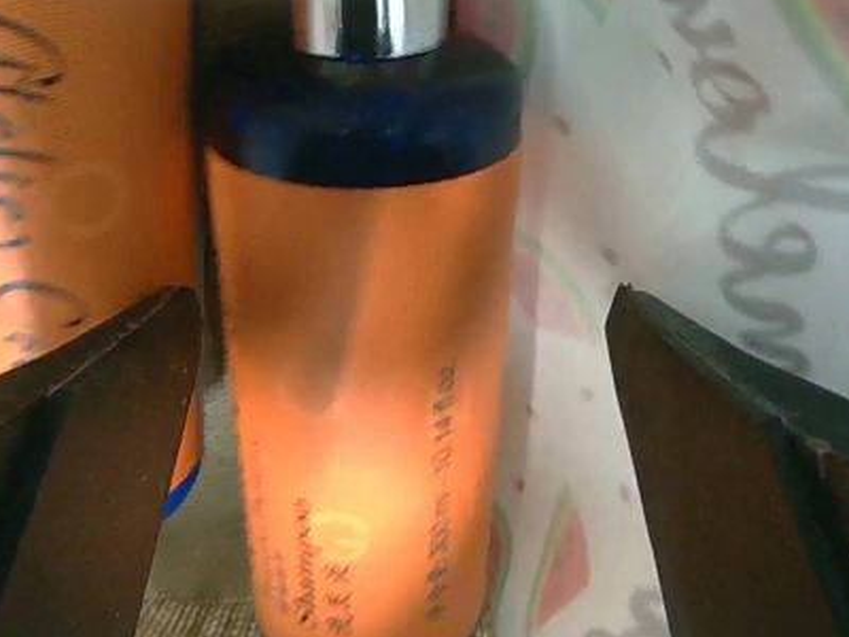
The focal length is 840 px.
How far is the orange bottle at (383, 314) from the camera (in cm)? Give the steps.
Real span: about 5.2 cm
Opposite edges: (223, 303), (509, 324)
Span in the image = sqrt((509 - 223)^2 + (324 - 303)^2) = 287 px
Depth = focal length * real span / span in the image = 840 * 5.2 / 287 = 15.2 cm
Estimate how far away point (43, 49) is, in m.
0.122
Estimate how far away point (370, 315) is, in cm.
13.8
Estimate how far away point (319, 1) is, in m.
0.130
